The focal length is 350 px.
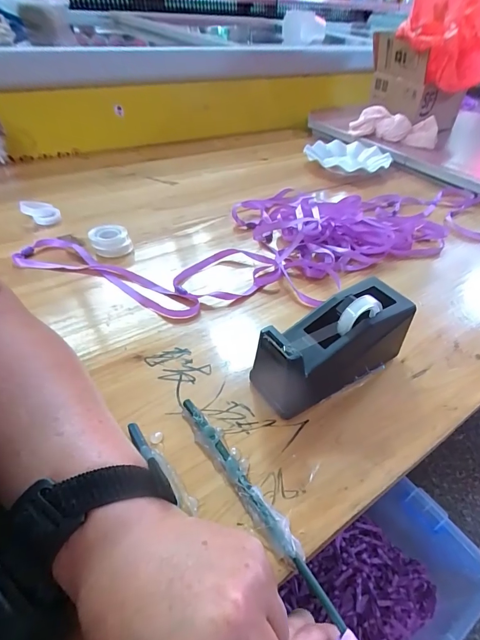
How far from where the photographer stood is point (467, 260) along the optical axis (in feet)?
1.585

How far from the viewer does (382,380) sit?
31.9cm

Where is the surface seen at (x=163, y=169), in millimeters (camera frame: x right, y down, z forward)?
(-135, -279, 750)

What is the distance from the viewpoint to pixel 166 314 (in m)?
0.404

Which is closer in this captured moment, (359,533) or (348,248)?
(348,248)

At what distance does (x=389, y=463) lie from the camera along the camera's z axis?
0.828 ft

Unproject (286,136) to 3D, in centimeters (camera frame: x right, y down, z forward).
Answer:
(13.7, -45.7, 95.9)

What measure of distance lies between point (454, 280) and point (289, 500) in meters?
0.380

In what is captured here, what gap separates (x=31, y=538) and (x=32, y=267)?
1.240ft

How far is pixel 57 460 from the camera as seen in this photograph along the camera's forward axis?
7.67 inches

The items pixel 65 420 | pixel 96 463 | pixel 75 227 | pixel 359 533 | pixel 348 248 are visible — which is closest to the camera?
pixel 96 463

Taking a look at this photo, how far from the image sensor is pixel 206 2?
2024mm

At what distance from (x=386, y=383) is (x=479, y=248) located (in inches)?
13.87

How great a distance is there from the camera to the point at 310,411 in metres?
0.293

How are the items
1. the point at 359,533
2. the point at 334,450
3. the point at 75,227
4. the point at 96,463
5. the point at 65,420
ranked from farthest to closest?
the point at 359,533 → the point at 75,227 → the point at 334,450 → the point at 65,420 → the point at 96,463

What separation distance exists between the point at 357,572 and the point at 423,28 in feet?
3.909

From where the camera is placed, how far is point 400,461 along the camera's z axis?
253mm

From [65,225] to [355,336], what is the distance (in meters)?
0.477

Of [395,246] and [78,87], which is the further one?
[78,87]

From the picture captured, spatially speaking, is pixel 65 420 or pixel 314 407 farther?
pixel 314 407

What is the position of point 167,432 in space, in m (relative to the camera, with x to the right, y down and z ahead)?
(-0.056, 0.097, 0.287)

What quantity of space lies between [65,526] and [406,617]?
763 mm

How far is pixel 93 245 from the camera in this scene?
499 mm
